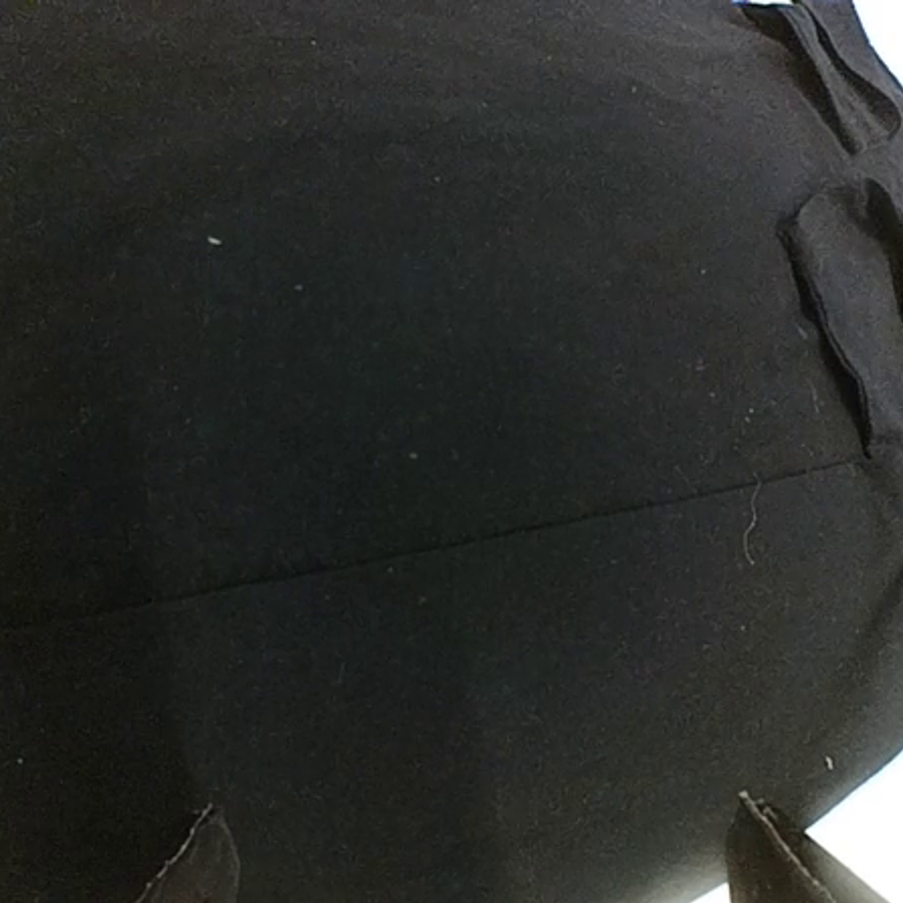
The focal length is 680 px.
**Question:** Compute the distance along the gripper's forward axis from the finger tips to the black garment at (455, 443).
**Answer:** 11cm

